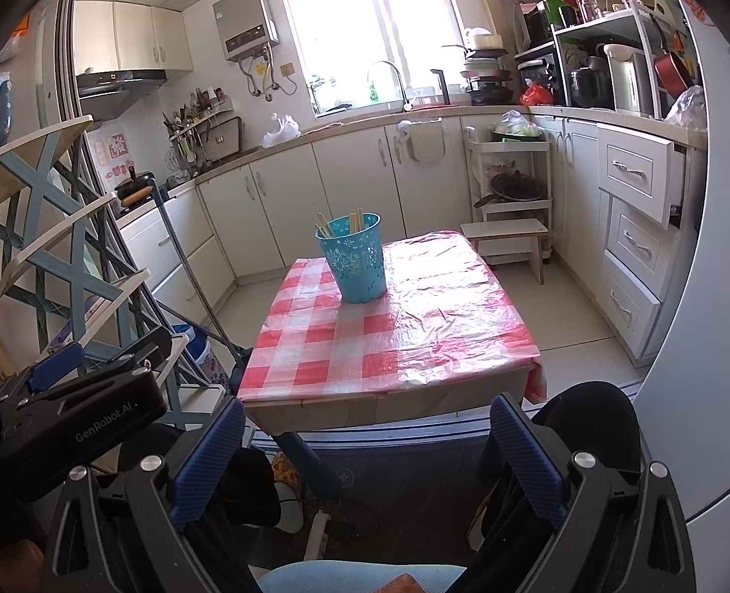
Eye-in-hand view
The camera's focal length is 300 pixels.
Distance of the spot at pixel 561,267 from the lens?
~1.272m.
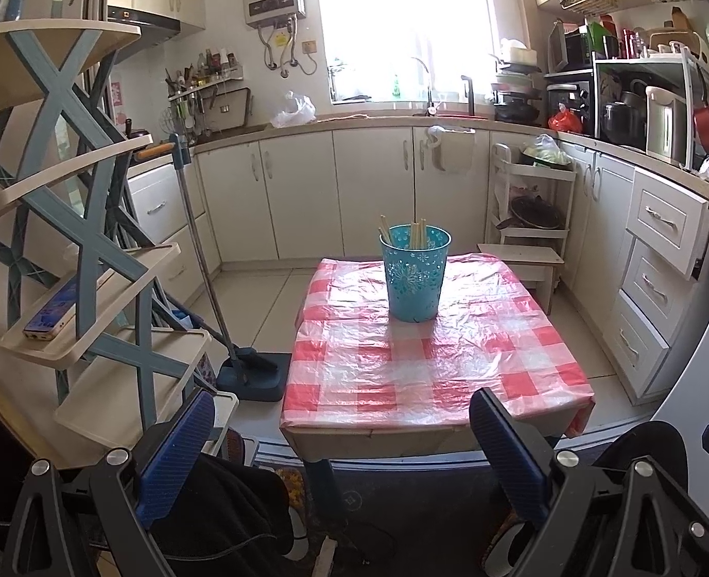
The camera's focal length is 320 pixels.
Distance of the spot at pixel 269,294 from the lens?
~1.585m.
